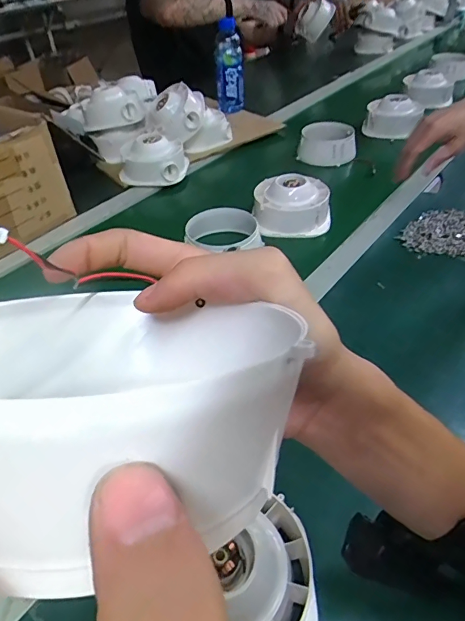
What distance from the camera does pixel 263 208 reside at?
715mm

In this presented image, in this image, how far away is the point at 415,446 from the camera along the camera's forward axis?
8.64 inches

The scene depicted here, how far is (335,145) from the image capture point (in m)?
0.861

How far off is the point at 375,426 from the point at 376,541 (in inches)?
4.80

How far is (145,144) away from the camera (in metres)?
0.856

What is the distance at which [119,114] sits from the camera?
885mm

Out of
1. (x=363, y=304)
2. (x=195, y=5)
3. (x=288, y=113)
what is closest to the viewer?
(x=363, y=304)

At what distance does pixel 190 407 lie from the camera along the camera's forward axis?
85 millimetres

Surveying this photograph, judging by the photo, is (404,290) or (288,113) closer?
(404,290)

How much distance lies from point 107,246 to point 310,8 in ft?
4.964

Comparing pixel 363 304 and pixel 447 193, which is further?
pixel 447 193

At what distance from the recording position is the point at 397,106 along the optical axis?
0.973 meters

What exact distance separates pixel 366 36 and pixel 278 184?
1.022m

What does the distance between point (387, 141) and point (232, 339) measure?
3.087 ft

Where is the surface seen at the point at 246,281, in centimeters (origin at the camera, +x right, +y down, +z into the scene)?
(0.6, -1.2, 17.0)

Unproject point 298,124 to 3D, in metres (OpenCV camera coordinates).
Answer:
(0.226, -0.639, 1.465)

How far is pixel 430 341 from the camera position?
0.523 meters

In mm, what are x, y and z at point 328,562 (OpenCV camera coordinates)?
(77, 204, 346)

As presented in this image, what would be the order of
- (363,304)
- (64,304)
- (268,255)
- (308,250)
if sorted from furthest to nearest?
(308,250), (363,304), (64,304), (268,255)

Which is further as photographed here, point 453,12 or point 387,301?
point 453,12

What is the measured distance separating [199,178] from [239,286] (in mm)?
831

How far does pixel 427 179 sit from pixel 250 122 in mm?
540

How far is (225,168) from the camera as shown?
1.029 meters
